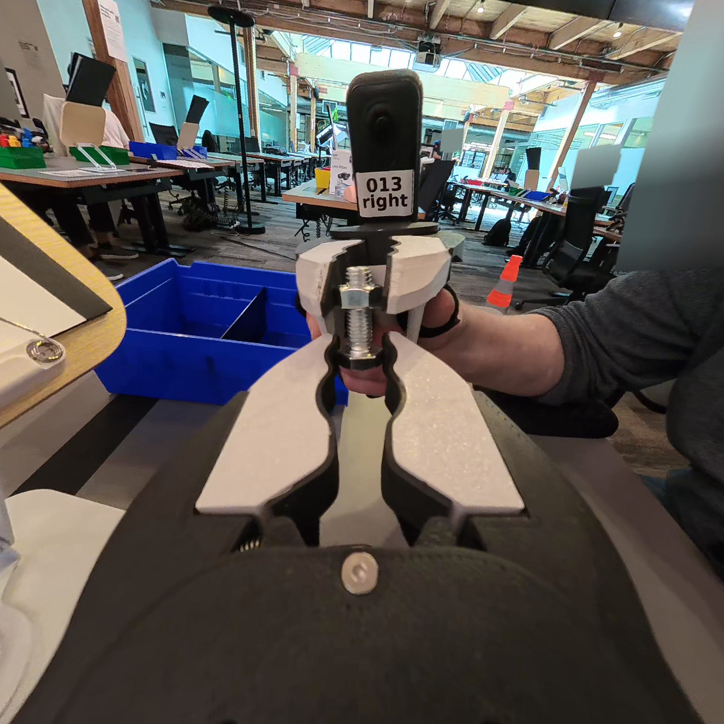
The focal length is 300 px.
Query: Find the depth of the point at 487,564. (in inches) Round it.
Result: Roughly 2in
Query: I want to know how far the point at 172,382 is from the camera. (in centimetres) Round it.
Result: Roughly 34cm
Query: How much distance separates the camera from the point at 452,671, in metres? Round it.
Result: Roughly 0.04m
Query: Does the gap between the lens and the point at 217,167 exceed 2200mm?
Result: Yes
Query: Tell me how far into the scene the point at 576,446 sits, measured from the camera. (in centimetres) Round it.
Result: Roughly 38cm
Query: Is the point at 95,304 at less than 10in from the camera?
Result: Yes
